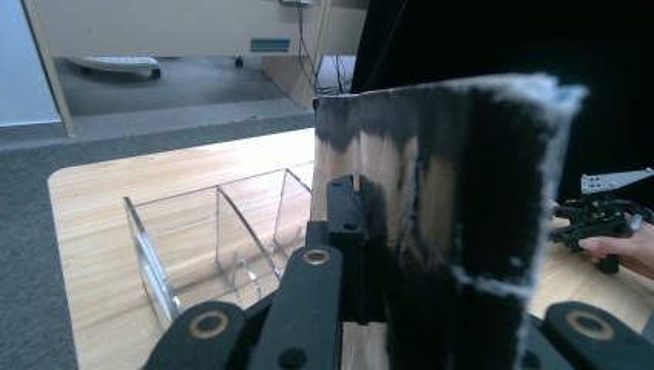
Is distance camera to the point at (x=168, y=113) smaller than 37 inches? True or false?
False.
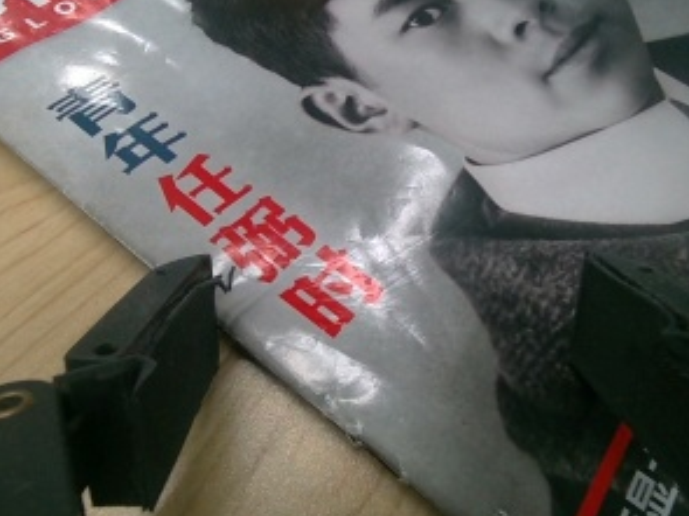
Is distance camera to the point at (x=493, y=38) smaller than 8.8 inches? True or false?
True.
